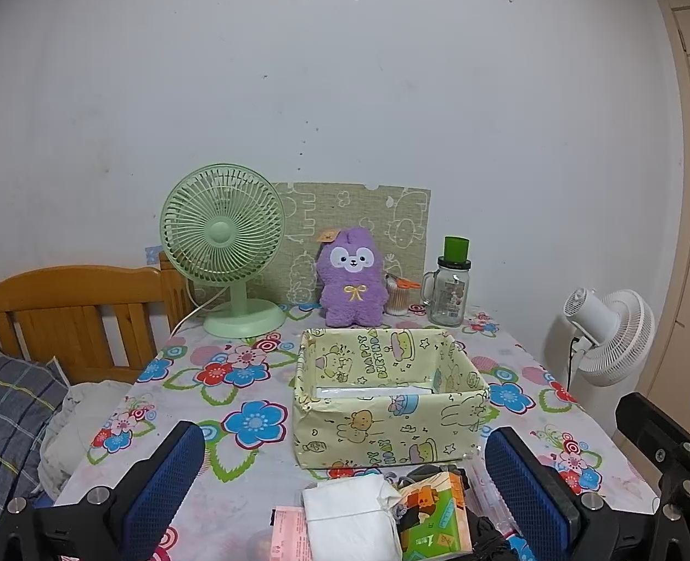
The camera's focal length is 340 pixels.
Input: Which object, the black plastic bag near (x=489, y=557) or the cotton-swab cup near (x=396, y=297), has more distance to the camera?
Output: the cotton-swab cup
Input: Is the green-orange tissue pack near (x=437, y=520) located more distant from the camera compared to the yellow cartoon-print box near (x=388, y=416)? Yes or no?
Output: no
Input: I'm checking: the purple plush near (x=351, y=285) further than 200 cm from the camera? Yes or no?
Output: no
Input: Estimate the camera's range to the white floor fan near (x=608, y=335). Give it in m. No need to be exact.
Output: 0.69 m
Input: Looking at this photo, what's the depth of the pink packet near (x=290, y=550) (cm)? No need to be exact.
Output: 21 cm
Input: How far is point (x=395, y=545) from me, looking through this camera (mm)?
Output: 203 mm
